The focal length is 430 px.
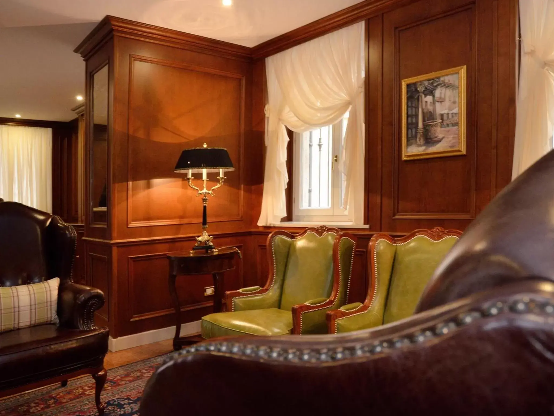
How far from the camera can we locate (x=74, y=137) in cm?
742

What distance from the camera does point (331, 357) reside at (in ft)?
1.19

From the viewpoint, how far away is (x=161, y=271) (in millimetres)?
3643

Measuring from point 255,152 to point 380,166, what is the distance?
146 centimetres

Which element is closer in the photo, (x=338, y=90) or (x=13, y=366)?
(x=13, y=366)

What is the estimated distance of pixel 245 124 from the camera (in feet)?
13.6

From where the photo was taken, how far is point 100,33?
3.55 meters

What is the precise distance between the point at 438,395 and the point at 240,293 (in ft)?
8.55

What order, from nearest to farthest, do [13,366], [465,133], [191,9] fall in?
[13,366] < [465,133] < [191,9]

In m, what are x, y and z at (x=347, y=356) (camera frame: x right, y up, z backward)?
(0.06, -0.12, -0.36)

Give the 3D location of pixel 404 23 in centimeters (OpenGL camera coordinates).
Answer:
(89, 129, -300)

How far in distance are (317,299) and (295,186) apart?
167 cm

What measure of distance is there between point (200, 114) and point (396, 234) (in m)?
2.03

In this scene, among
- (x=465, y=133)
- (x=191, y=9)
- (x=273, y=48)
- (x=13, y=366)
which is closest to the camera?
(x=13, y=366)

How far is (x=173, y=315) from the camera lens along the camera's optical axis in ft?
12.2

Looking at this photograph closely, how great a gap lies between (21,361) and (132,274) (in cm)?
152

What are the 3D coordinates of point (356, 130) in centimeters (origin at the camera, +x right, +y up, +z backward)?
(60, 59, -327)

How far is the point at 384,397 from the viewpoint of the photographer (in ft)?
1.12

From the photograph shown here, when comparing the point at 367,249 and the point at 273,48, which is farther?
the point at 273,48

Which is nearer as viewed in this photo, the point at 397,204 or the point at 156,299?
the point at 397,204

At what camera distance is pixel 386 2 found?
3052mm

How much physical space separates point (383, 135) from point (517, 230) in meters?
2.86

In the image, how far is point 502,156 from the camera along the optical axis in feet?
8.37
